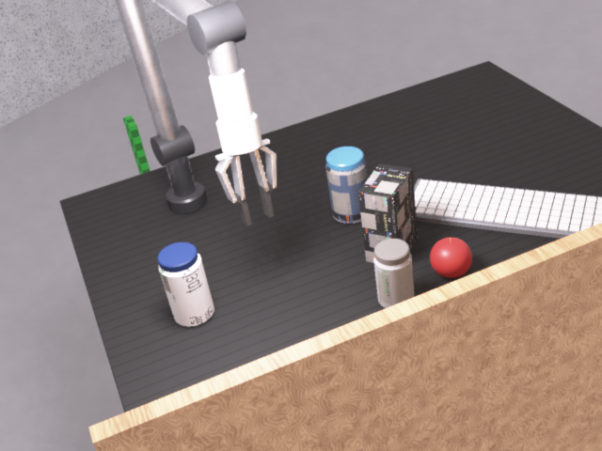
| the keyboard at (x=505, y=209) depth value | 1.50 metres |
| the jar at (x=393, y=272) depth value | 1.28 metres |
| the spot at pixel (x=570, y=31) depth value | 4.15 metres |
